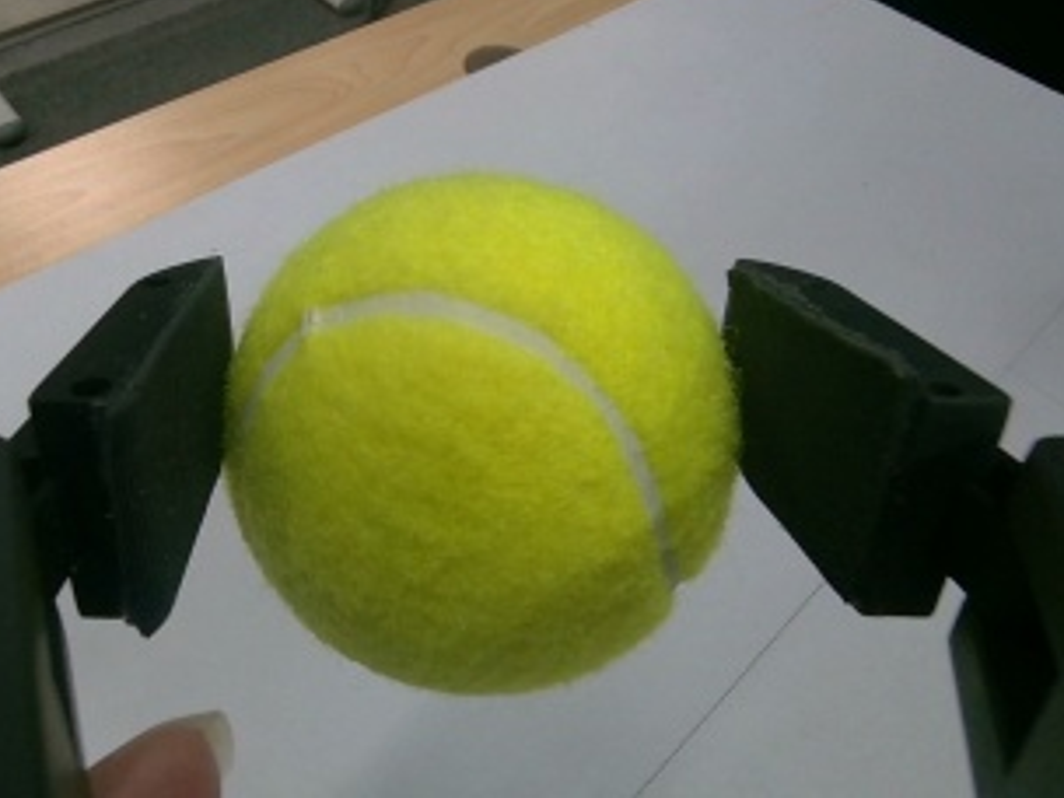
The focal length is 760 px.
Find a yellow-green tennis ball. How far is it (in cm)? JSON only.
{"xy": [481, 404], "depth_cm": 7.0}
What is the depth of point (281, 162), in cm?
38.1
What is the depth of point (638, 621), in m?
0.083
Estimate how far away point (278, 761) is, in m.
0.221
